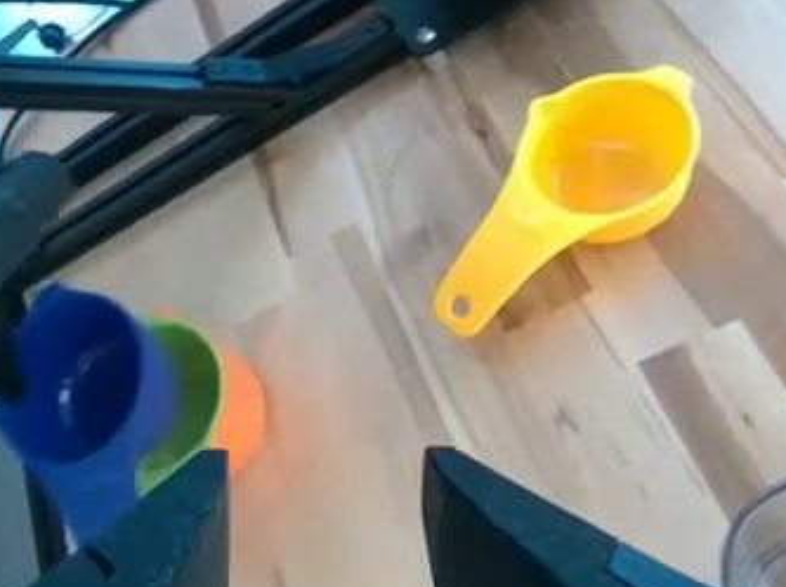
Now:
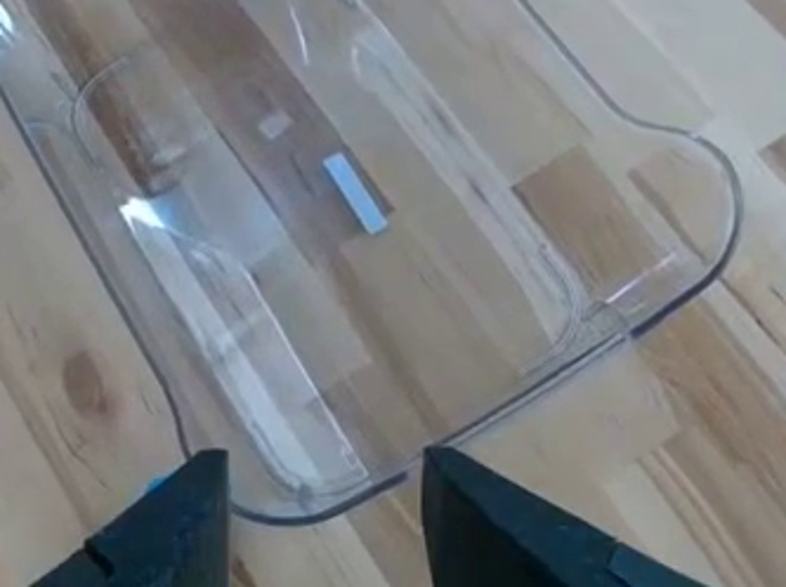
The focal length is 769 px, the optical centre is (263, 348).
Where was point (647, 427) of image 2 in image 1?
out of view
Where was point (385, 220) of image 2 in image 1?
out of view
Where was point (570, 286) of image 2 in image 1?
out of view
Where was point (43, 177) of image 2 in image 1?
out of view
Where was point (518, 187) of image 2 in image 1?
out of view
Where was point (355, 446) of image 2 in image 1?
out of view
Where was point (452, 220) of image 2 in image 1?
out of view
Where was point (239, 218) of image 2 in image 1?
out of view
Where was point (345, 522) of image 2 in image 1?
out of view
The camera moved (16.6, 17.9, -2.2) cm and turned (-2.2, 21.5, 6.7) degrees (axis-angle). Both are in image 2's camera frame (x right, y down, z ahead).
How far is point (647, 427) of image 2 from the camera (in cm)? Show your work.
Same point in image 1: out of view, so can't triangulate
Depth by eye ≈ 29.3 cm
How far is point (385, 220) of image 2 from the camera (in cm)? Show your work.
Same point in image 1: out of view, so can't triangulate
Depth by eye ≈ 32.9 cm
